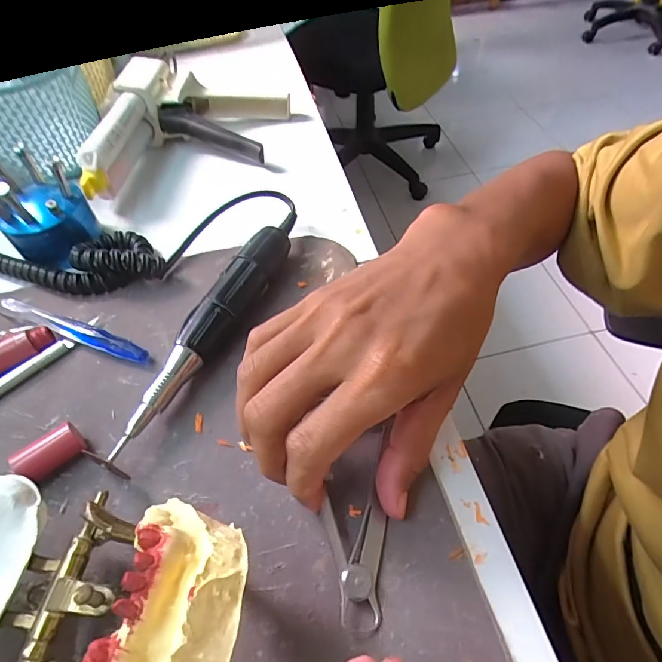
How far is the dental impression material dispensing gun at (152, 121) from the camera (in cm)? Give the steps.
Opposite edges: (77, 150), (289, 99)
True size ~ 18.8 cm
Size in the image = sqrt((289 - 77)**2 + (150 - 99)**2) = 218 px
Focal length ~ 440 px
Depth = focal length * true size / size in the image = 440 * 18.8 / 218 = 37.9 cm
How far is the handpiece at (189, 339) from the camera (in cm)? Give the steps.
Opposite edges: (284, 223), (105, 467)
True size ~ 17.9 cm
Size in the image = sqrt((284 - 105)**2 + (467 - 223)**2) = 303 px
Depth = focal length * true size / size in the image = 440 * 17.9 / 303 = 26.0 cm
